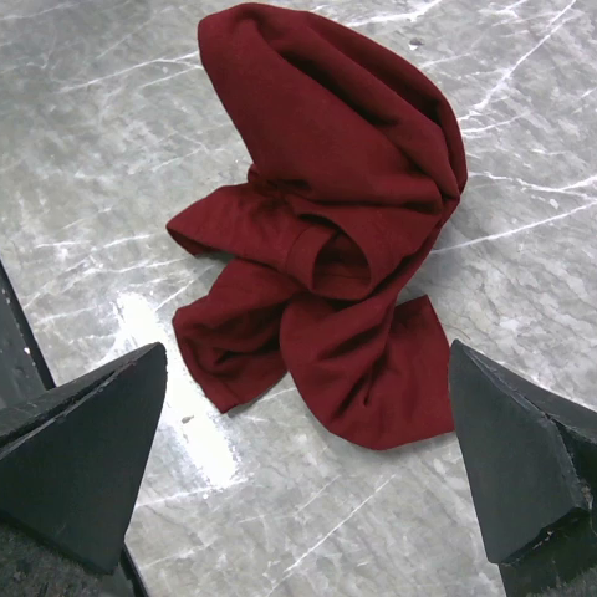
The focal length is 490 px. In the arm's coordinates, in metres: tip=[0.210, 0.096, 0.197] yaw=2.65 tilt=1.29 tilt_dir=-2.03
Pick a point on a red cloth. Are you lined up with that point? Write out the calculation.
Red cloth: at (357, 174)
Going straight down, the gripper lands at: (348, 434)
Gap right in the picture ≈ 0.014 m
Gap up in the picture ≈ 0.138 m
Picture right, in the arm's axes = (cos(yaw), sin(yaw)) = (cos(2.65), sin(2.65)) = (-0.882, 0.472)
Picture up, in the arm's axes = (-sin(yaw), cos(yaw)) = (-0.472, -0.882)
Move = gap right × picture right + gap up × picture up = 0.014 × (-0.882, 0.472) + 0.138 × (-0.472, -0.882) = (-0.077, -0.115) m
Goal = tip + move = (0.210, 0.096) + (-0.077, -0.115) = (0.133, -0.019) m
Length of the move = √((-0.077)² + (-0.115)²) = 0.138 m
Lined up (within 0.02 m)? 0.138 ≥ 0.02, so no
